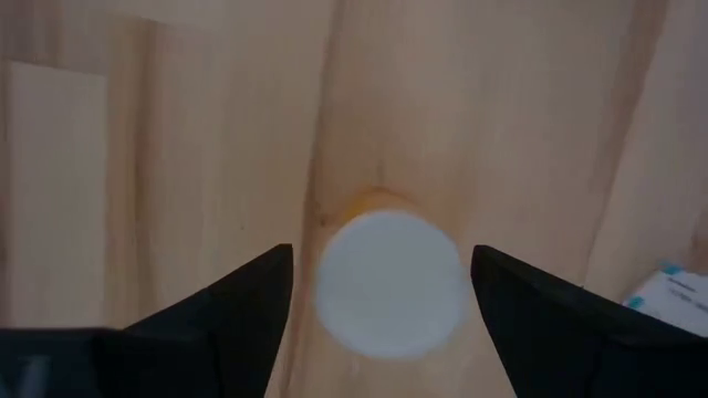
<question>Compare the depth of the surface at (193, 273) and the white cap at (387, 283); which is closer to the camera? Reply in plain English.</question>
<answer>Checking the surface at (193, 273) against the white cap at (387, 283), the one with less depth is the white cap at (387, 283).</answer>
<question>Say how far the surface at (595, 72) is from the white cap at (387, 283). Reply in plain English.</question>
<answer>The direct distance between the surface at (595, 72) and the white cap at (387, 283) works out to 135 mm.</answer>
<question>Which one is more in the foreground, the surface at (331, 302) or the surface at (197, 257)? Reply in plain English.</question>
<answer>Looking at the surface at (331, 302) and the surface at (197, 257), what sits nearer the lens is the surface at (331, 302).</answer>
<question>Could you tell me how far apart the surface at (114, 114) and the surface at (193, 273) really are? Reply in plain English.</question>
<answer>Measured in 3D, the distance from the surface at (114, 114) to the surface at (193, 273) is 79 mm.</answer>
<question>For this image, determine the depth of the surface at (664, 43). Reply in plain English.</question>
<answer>The depth of the surface at (664, 43) is 152 mm.</answer>
